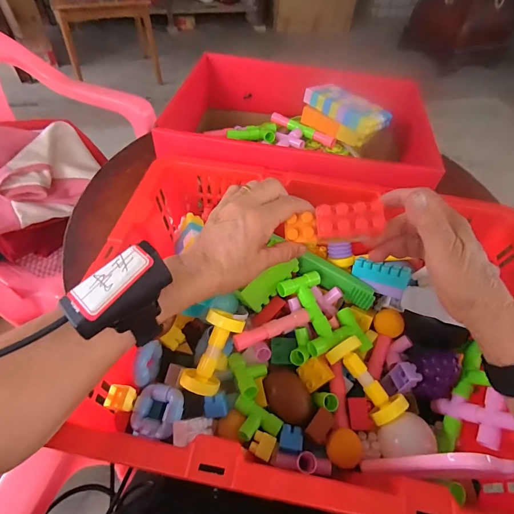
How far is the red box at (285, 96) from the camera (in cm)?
56.5
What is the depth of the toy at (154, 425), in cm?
37.6
